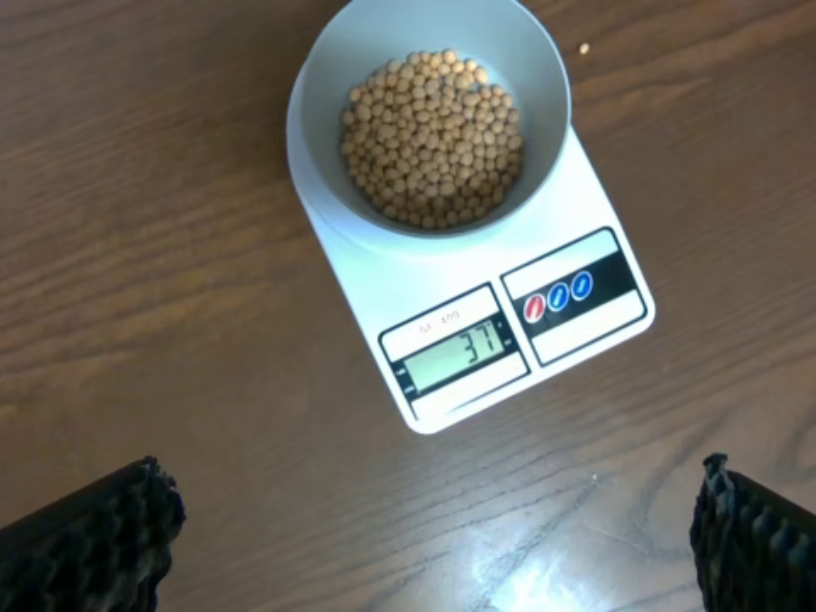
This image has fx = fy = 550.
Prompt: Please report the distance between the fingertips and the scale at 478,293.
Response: I estimate 8.2 in.

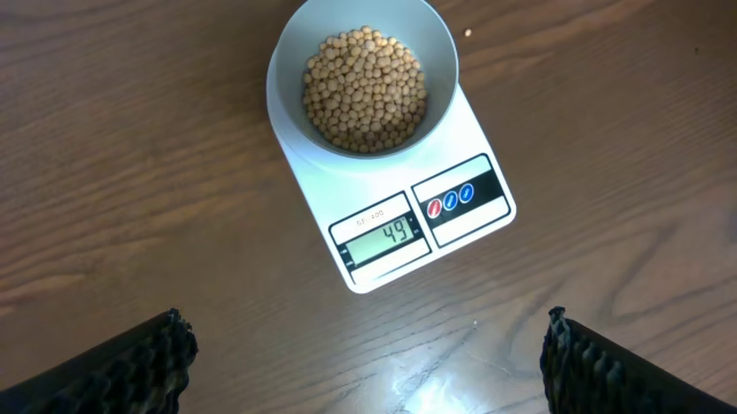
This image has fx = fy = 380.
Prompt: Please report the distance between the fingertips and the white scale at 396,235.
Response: I estimate 8.1 in.

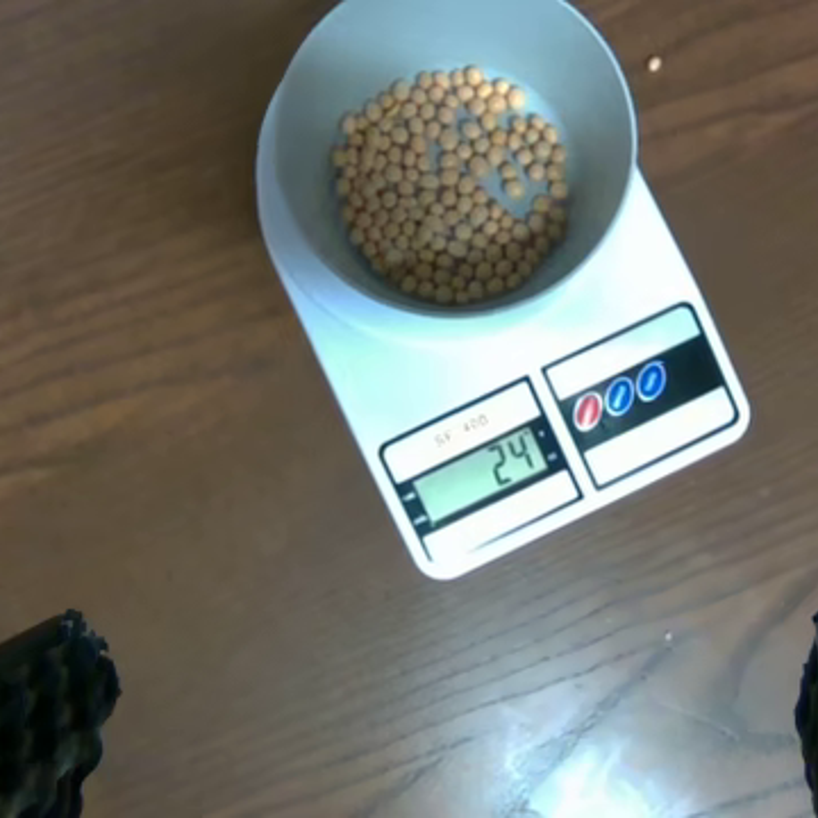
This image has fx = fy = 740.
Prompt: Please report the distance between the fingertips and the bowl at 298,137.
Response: I estimate 8.3 in.

